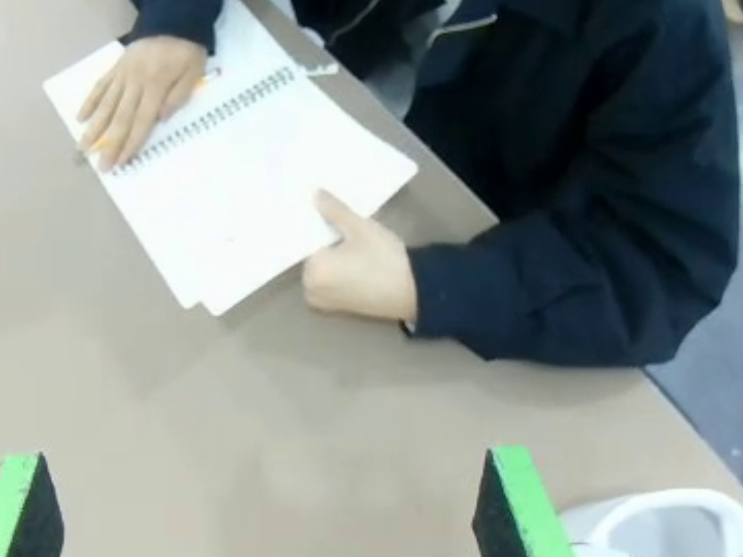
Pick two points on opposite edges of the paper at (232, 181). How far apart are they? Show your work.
Real size ≈ 22.7 cm
Edges: (155, 264), (318, 89)
Apparent size = √((318 - 155)² + (264 - 89)²) = 239 px
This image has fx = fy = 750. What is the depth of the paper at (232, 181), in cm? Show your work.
Depth = focal length × real size / apparent size = 750 × 22.7 / 239 = 71.2 cm
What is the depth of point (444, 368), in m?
0.598
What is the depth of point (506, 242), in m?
0.564
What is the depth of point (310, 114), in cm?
69.1
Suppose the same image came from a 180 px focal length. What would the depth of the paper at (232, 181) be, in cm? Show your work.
Depth = focal length × real size / apparent size = 180 × 22.7 / 239 = 17.1 cm
